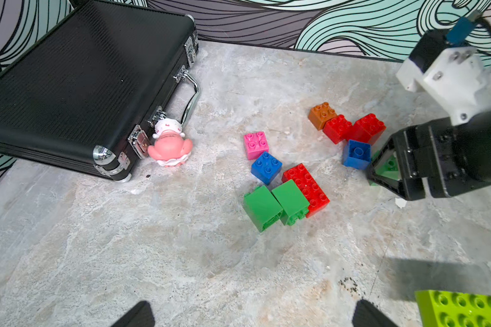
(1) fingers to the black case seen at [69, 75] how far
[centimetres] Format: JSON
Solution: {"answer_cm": 38.0}
